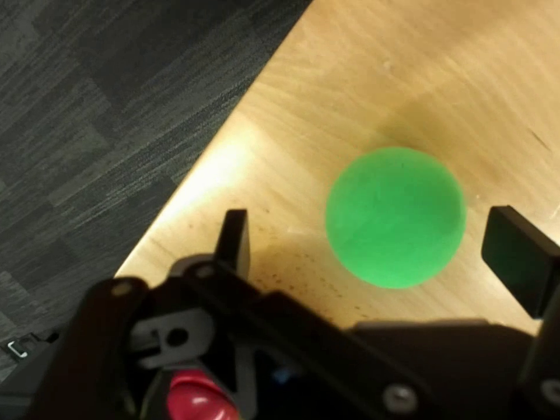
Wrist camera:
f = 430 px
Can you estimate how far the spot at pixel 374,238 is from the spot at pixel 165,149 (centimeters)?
122.3
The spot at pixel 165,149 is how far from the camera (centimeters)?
130.7
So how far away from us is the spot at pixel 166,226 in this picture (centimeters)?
26.2
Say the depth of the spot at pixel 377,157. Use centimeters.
16.5
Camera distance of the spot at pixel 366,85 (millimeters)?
188
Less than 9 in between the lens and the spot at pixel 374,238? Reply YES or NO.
YES
